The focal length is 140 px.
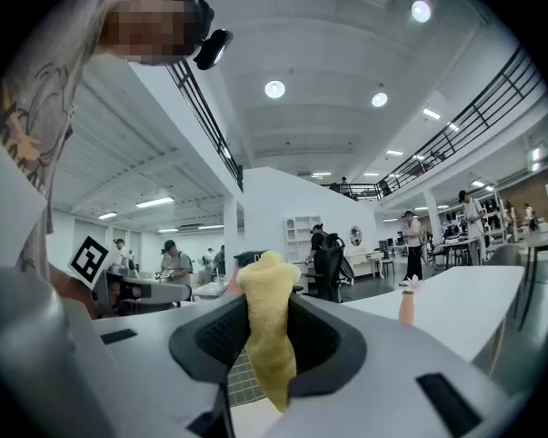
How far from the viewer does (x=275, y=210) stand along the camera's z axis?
3.698 metres

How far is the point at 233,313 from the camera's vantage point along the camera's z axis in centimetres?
7.6

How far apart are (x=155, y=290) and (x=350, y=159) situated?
817.1cm

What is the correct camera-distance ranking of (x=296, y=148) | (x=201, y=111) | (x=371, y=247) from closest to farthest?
(x=201, y=111)
(x=371, y=247)
(x=296, y=148)

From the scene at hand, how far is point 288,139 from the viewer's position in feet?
18.383

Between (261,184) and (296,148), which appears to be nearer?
(261,184)

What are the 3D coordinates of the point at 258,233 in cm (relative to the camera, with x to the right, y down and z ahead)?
(-40.7, 39.7, 355.5)

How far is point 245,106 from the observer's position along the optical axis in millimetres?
3892

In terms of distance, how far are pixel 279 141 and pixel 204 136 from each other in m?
4.679

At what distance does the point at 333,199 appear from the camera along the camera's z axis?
12.402 ft

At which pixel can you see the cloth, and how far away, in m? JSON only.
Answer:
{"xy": [267, 326], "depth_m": 0.087}

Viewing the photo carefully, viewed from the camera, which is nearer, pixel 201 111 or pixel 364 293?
pixel 201 111

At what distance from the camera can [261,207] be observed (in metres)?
3.733

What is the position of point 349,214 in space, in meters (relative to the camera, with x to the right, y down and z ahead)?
(2.188, -0.129, 3.673)

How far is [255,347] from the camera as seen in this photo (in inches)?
3.41

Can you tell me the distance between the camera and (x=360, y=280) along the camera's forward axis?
325.9cm

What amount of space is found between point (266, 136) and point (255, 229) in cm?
418.2

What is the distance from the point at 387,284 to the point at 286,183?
374.8 cm
